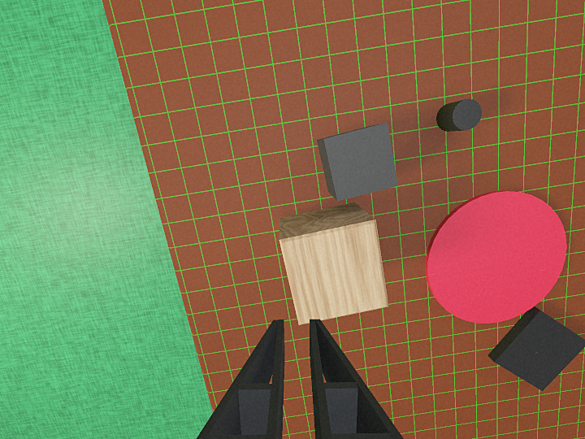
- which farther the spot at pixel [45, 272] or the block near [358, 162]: the spot at pixel [45, 272]
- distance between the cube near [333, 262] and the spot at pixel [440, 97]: 0.124 metres
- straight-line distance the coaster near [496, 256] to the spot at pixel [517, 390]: 0.121 metres
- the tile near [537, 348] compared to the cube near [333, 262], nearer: the cube
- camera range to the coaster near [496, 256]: 0.211 metres
